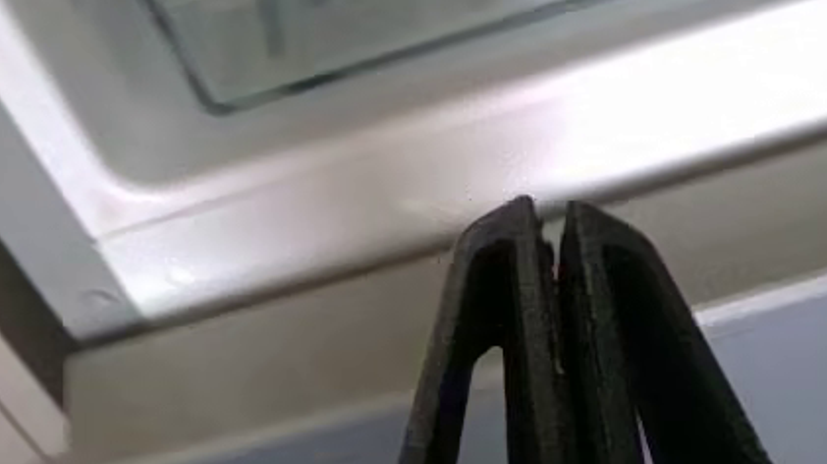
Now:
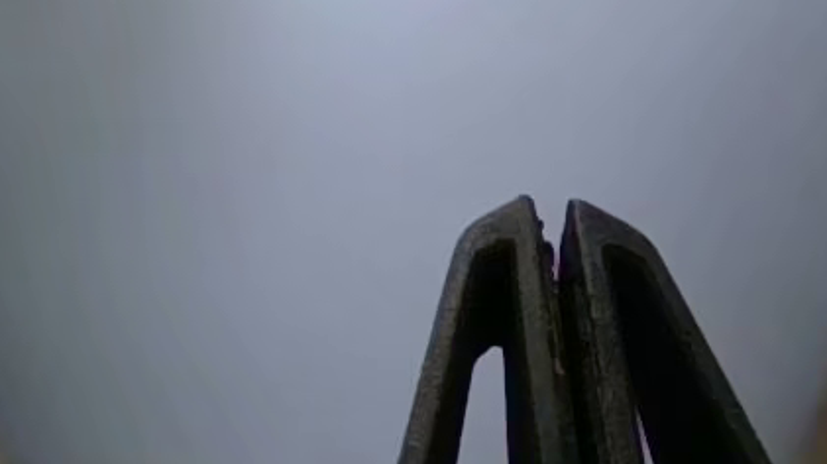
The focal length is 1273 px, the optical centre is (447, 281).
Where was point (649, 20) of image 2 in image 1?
out of view
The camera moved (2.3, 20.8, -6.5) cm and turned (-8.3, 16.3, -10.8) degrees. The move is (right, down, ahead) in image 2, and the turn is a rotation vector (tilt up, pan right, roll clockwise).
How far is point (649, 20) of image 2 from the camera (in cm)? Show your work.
Match in image 1: out of view, so can't triangulate
Depth by eye ≈ 66.5 cm
